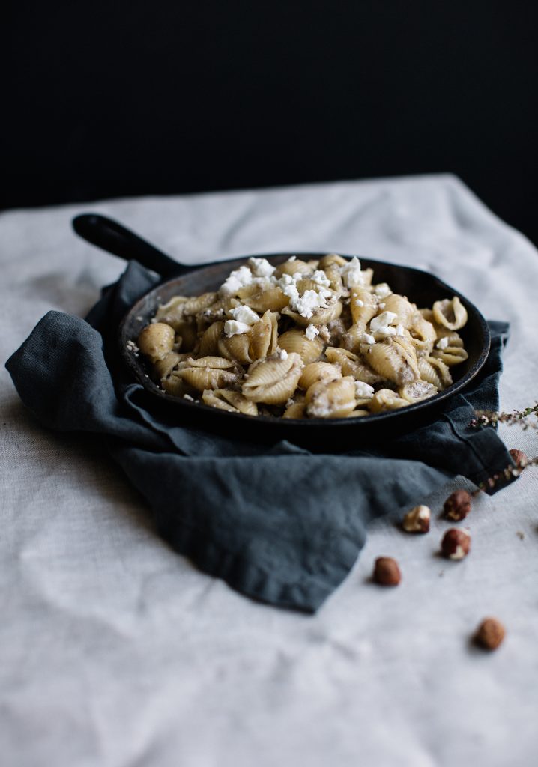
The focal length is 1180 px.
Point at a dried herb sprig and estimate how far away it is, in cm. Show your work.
Pixel: (504, 476)
Opposite edges: (470, 493), (537, 458)
Size in the image = sqrt((537 - 470)^2 + (493 - 458)^2) = 76 px
Real size ≈ 3.9 cm
Depth = focal length * real size / size in the image = 1180 * 3.9 / 76 = 60.6 cm
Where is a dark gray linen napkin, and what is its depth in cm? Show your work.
Pixel: (248, 484)
Opposite edges: (18, 389), (497, 488)
Size in the image = sqrt((497 - 18)^2 + (488 - 389)^2) = 489 px
Real size ≈ 24.7 cm
Depth = focal length * real size / size in the image = 1180 * 24.7 / 489 = 59.6 cm
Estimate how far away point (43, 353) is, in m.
0.673
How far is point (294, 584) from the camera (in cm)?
55.5
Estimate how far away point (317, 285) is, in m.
0.678
